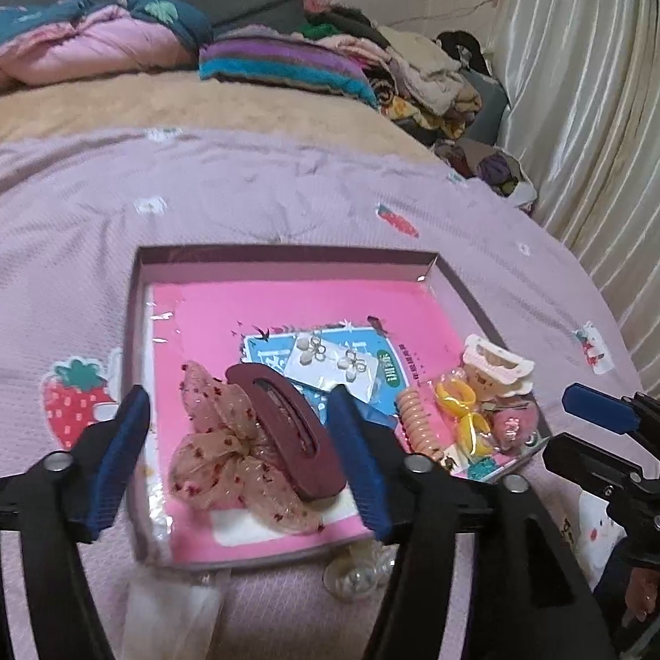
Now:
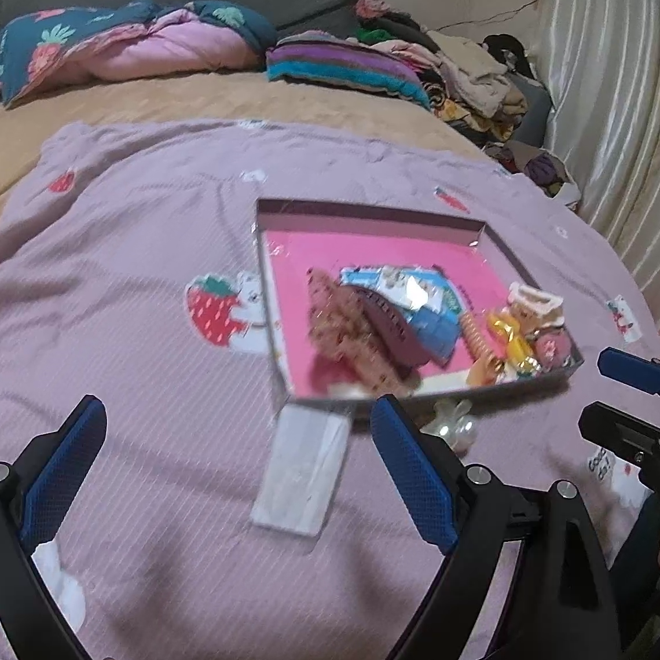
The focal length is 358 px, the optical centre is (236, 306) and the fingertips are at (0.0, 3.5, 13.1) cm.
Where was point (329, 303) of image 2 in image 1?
[208, 415]
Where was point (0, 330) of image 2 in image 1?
out of view
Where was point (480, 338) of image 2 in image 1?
[423, 425]
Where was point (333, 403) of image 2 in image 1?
[198, 570]
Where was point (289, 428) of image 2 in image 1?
[141, 609]
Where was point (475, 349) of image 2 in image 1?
[415, 442]
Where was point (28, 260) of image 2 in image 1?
out of view
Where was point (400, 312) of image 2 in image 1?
[313, 405]
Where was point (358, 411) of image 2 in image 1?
[233, 575]
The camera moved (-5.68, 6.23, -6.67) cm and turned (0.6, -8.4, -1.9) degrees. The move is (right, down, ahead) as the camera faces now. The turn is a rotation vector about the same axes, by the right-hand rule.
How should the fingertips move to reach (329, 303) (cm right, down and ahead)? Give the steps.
In image 1: (208, 415)
Lens distortion: small
Without the rotation = (208, 415) rotated by (-0.6, 8.4, 1.9) degrees = (257, 419)
Disparity in y = 419 - 303 = 116 px
Pixels from centre = 419 - 306 = 113 px
Depth = (focal length * move down - pixels from centre * move ahead) / disparity = (358 * 6.23 - 113 * (-6.67)) / 116 = (2230.34 - (-753.71)) / 116 = 2984.05 / 116 = 25.7 cm
Right of the camera = (x - centre x) * depth / focal length = (329 - 236) * 25.7 / 358 = 6.7 cm
Down from the camera = (y - centre y) * depth / focal length = (303 - 306) * 25.7 / 358 = -0.2 cm
From the fingertips = (right, down, depth) - fingertips = (6.7, -0.2, 25.7) - (0.0, 3.5, 13.1) = (6.7, -3.7, 12.6) cm
If I closed now, would that point be between the fingertips? no
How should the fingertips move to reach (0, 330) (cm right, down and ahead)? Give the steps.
In image 1: out of view, so can't triangulate
Depth by eye ≈ 25.7 cm
Right of the camera ≈ -20.2 cm
Down from the camera ≈ 2.1 cm
From the fingertips = (right, down, depth) - fingertips = (-20.2, 2.1, 25.7) - (0.0, 3.5, 13.1) = (-20.2, -1.4, 12.6) cm
If I closed now, would that point be between the fingertips? no
